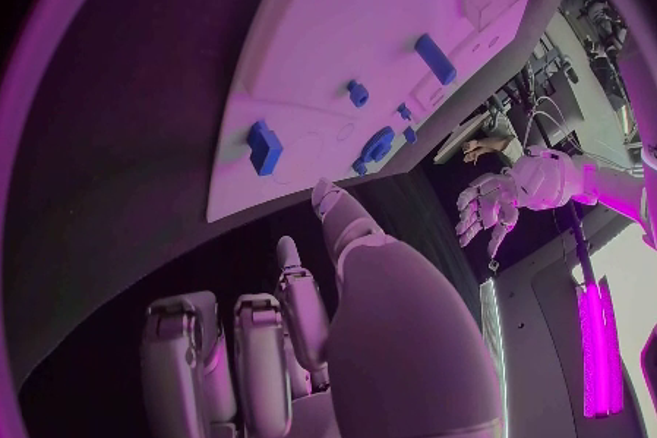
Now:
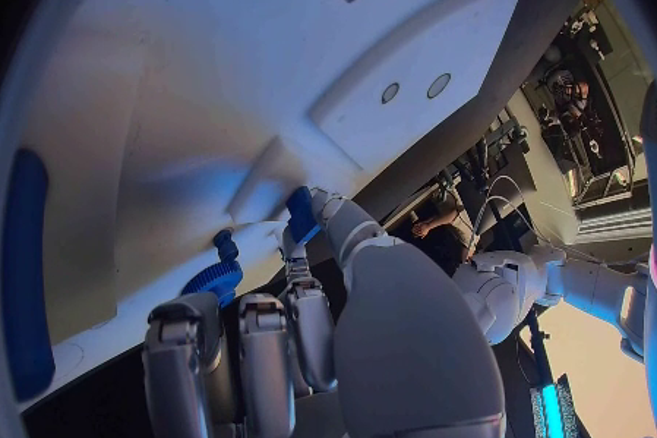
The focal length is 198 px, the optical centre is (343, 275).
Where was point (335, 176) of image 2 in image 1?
[443, 86]
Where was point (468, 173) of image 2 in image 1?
[516, 98]
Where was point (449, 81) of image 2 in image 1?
[497, 38]
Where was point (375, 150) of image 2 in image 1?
[461, 73]
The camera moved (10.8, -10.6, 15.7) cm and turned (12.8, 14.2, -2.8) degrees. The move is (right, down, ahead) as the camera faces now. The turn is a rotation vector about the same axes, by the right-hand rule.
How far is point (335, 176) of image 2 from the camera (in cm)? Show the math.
Match in image 1: (443, 86)
Lens distortion: too large to triangulate
Depth by eye ≈ 16.4 cm
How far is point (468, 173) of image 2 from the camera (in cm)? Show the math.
Match in image 1: (516, 98)
Lens distortion: too large to triangulate
Depth by eye ≈ 64.5 cm
